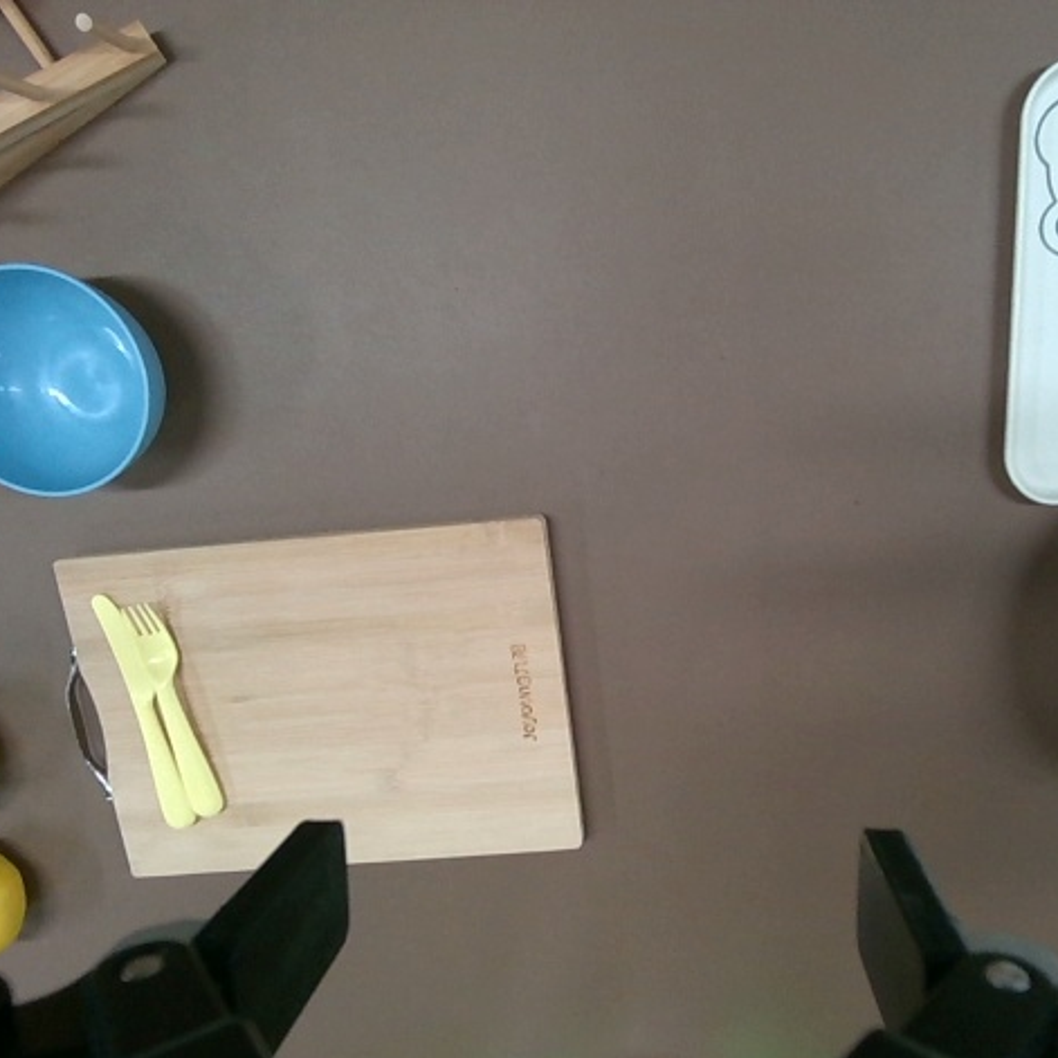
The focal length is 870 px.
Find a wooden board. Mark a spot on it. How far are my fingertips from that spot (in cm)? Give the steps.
Where the fingertips would meet: at (603, 877), depth ≈ 16.4 cm
Wooden board: at (340, 690), depth ≈ 58.8 cm
Ahead = object depth - fingertip depth = 58.8 - 16.4 = 42.4 cm
Right of the fingertips ≈ -20.5 cm
Down from the fingertips ≈ 3.4 cm
Distance = √(ahead² + right² + down²) = √(42.4² + (-20.5)² + 3.4²) = 47.2 cm
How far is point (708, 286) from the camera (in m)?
0.543
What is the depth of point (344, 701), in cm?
58.9
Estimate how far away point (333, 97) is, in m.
0.520
